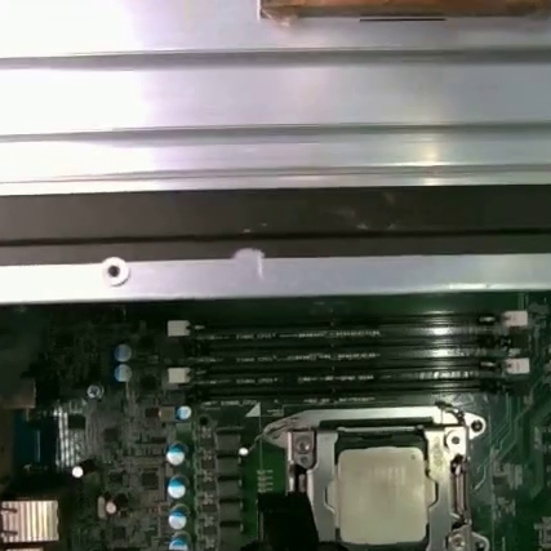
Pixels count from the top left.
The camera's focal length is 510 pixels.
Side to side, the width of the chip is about 4.3 centimeters.
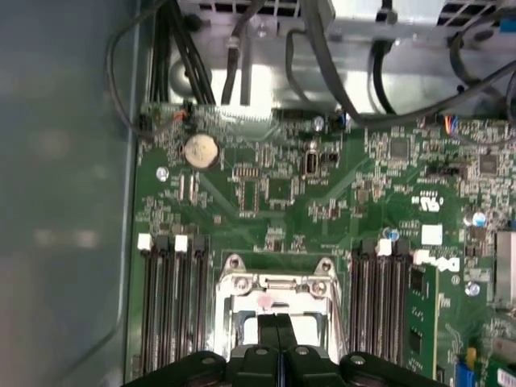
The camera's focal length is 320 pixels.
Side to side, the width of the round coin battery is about 2.1 centimeters.
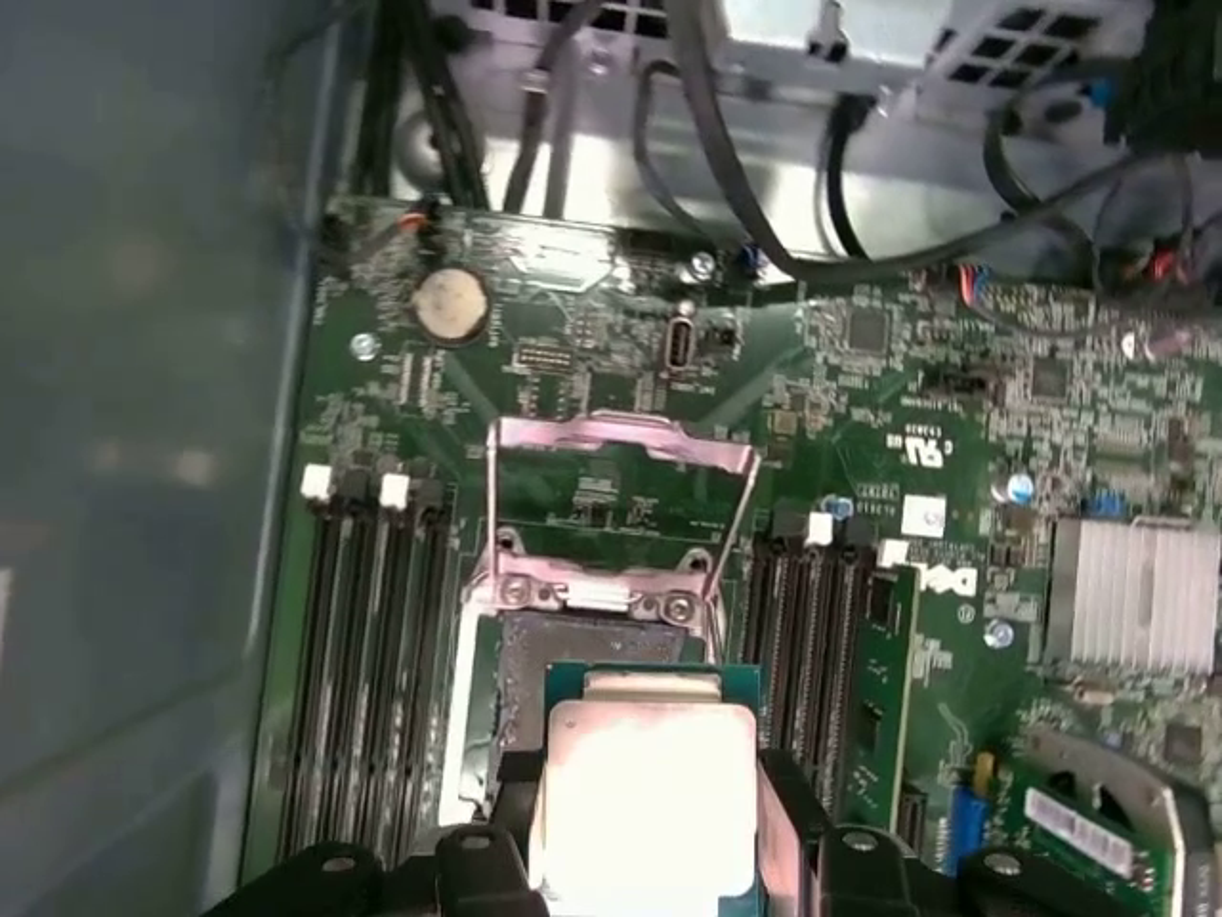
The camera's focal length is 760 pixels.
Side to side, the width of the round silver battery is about 2.1 centimeters.
